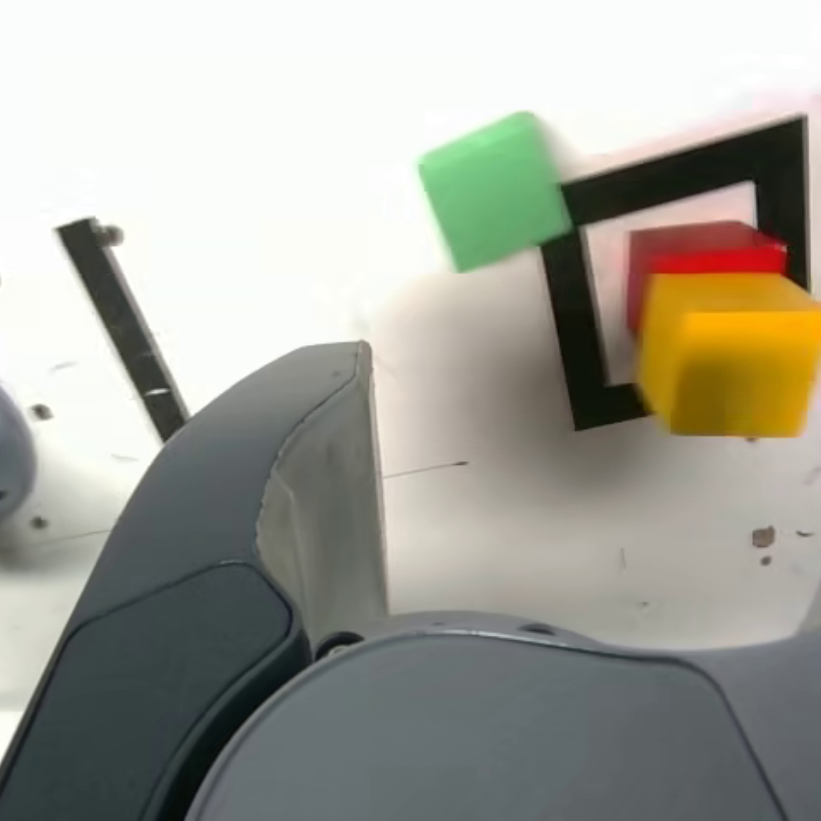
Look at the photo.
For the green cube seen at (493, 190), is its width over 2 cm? yes
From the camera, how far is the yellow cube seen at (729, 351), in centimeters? 19.4 cm
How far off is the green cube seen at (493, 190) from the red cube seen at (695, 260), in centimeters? 7.1 cm
